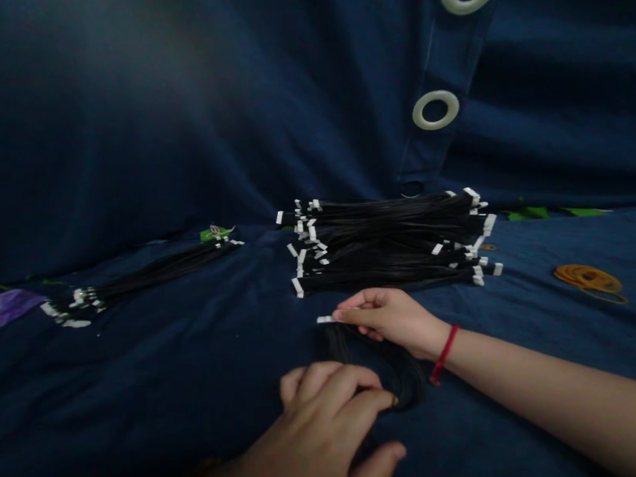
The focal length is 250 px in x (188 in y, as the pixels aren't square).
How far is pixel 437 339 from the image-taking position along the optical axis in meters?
0.224

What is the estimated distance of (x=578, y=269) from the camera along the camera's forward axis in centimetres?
32.7

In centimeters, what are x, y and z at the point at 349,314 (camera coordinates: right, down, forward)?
(3.5, 10.9, 27.0)

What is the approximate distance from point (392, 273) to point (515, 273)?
0.595 ft

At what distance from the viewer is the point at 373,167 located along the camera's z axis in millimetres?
464

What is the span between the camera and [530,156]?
1.379ft

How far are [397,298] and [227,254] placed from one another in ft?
1.262

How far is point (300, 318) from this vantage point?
1.109ft

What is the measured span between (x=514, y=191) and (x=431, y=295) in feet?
1.203

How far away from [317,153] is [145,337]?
45.5cm

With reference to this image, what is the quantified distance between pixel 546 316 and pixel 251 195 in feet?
1.791

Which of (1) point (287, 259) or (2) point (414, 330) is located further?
(1) point (287, 259)

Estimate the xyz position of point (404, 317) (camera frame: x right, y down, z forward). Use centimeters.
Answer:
(8.8, 10.5, 24.6)

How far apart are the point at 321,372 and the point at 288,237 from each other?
1.281 ft

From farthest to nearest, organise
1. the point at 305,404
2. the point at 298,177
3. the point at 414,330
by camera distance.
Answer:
the point at 298,177, the point at 414,330, the point at 305,404

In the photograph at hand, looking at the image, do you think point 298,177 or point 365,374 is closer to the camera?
point 365,374

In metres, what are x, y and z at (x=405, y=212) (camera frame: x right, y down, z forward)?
(0.142, -0.056, 0.389)

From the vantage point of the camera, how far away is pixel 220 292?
1.378 feet

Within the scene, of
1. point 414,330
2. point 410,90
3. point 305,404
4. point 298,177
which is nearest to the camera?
point 305,404

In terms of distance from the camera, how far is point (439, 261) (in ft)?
1.205

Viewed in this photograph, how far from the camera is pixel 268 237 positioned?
0.570 metres

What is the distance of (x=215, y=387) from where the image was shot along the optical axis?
264 mm

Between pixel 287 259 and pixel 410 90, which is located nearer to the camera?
pixel 410 90
